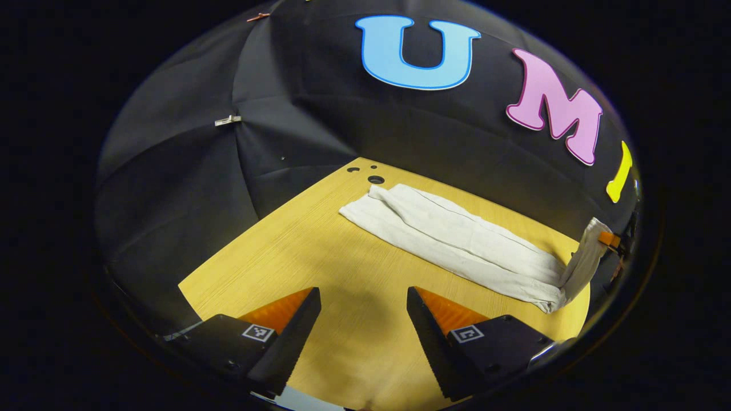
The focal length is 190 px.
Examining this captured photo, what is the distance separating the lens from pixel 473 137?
1.342ft

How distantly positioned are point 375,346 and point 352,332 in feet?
0.149

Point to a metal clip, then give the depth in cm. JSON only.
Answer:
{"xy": [228, 121], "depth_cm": 44.5}

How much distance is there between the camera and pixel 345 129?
61.0 centimetres

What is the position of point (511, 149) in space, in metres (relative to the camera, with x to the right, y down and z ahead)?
(0.406, -0.189, 0.361)

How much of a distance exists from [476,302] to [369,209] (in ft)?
1.154

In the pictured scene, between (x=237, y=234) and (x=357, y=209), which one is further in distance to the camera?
(x=237, y=234)

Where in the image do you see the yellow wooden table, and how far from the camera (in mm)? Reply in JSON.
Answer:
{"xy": [285, 246], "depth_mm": 345}

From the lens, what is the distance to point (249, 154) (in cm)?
59.2

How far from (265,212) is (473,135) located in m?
0.879

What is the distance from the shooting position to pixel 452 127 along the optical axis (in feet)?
1.377

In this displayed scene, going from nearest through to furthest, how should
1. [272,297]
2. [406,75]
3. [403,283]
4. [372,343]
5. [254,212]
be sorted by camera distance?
[372,343] → [272,297] → [403,283] → [406,75] → [254,212]

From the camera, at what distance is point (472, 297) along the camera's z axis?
0.896ft

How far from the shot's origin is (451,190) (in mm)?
584

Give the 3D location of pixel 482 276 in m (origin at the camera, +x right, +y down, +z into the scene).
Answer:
(0.250, 0.162, 0.306)

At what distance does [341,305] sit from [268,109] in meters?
0.739

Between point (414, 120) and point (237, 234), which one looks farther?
point (237, 234)

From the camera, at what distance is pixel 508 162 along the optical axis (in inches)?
15.67

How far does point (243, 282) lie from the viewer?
0.257 meters
